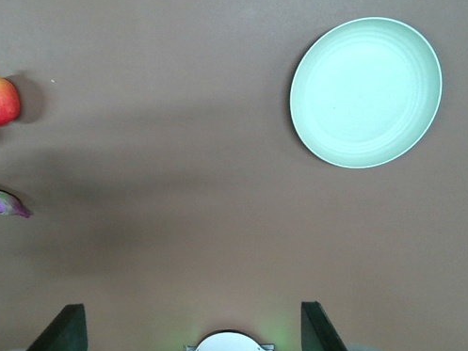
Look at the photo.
(1) What's the minimum gripper opening that fits around the green plate?
Solution: 22.7 centimetres
(2) How far away does the green plate sit from the point where this was shot?
Solution: 56.1 centimetres
